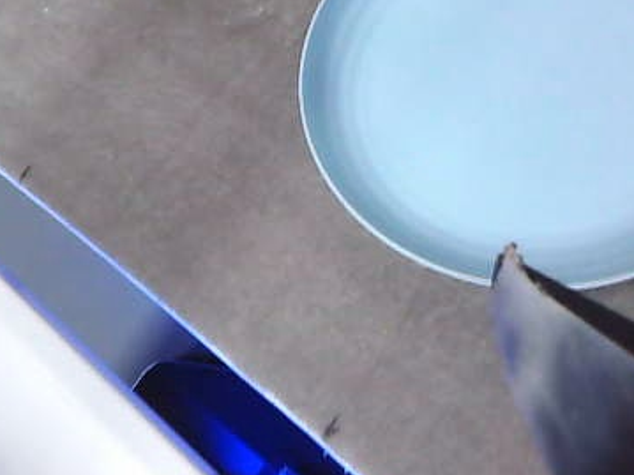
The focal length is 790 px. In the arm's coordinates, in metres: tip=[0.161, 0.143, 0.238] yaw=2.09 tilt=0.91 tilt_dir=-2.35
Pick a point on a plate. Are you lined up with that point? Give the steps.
Plate: at (534, 60)
Spot straight below the gripper: (396, 438)
Error right in the picture ≈ 0.080 m
Error up in the picture ≈ 0.157 m
Picture right, in the arm's axes = (cos(yaw), sin(yaw)) = (cos(2.09), sin(2.09)) = (-0.496, 0.868)
Picture up, in the arm's axes = (-sin(yaw), cos(yaw)) = (-0.868, -0.496)
Move = error right × picture right + error up × picture up = 0.080 × (-0.496, 0.868) + 0.157 × (-0.868, -0.496) = (-0.176, -0.008) m
New position = tip + move = (0.161, 0.143) + (-0.176, -0.008) = (-0.015, 0.135) m
Length of the move = √((-0.176)² + (-0.008)²) = 0.176 m
Lined up (within 0.02 m)? 0.176 ≥ 0.02, so no
